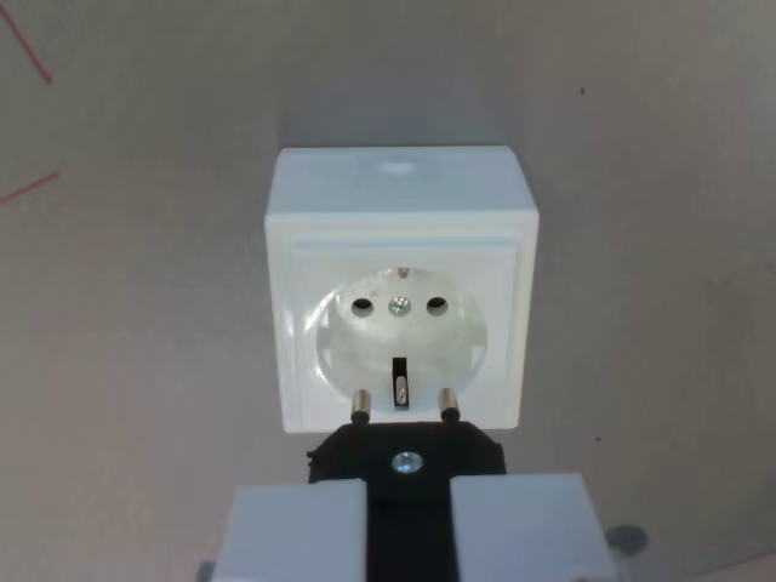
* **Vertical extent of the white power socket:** 5.2 centimeters
